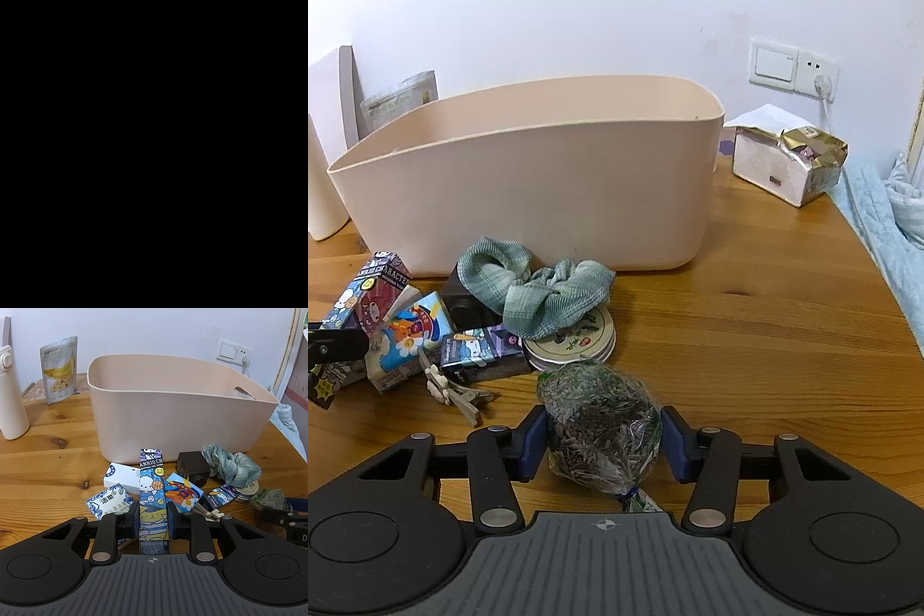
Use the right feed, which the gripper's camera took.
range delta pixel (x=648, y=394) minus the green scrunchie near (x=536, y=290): -4.3 cm
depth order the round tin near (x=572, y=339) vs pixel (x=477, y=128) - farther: pixel (x=477, y=128)
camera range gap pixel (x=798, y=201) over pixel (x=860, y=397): 15.4 cm
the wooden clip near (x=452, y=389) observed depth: 17.8 cm
